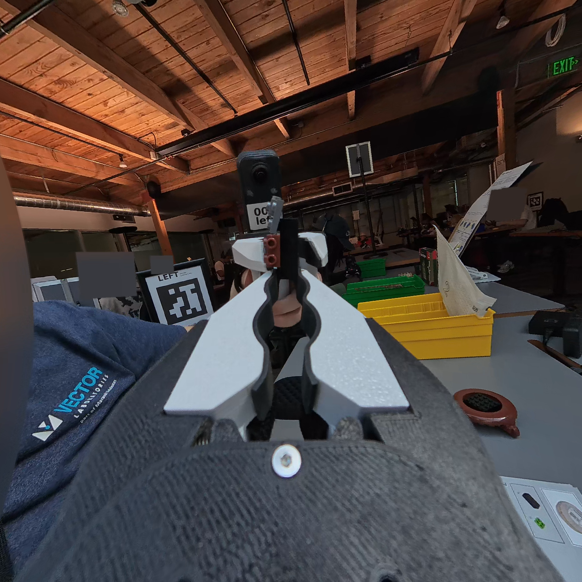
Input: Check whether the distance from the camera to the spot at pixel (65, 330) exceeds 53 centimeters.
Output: no
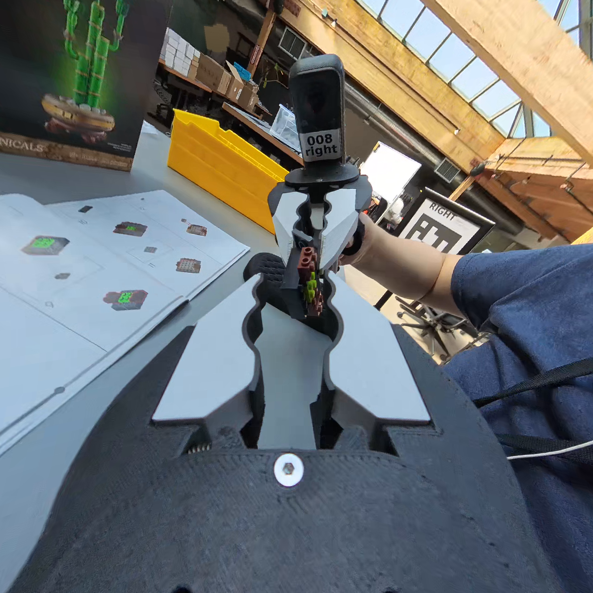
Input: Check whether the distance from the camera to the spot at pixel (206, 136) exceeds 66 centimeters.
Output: no
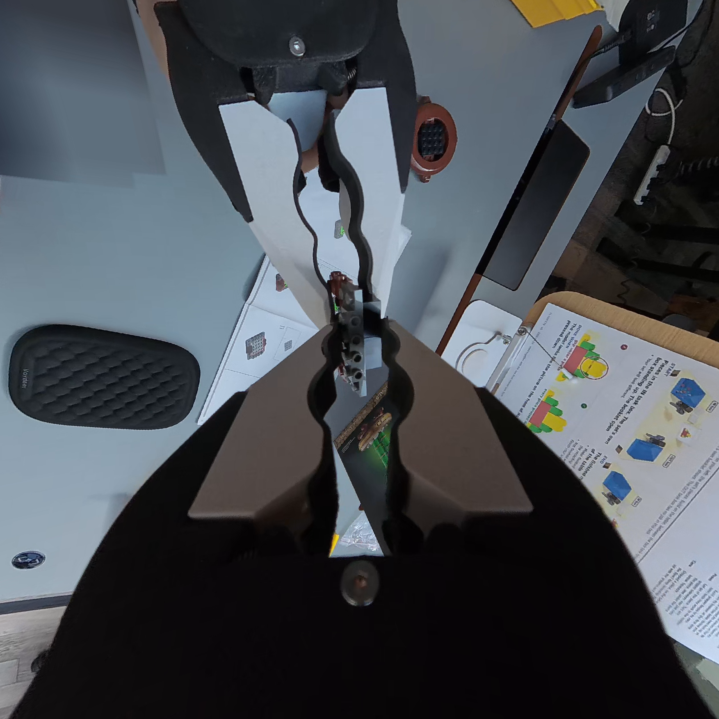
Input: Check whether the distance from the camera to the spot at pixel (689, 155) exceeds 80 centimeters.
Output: yes
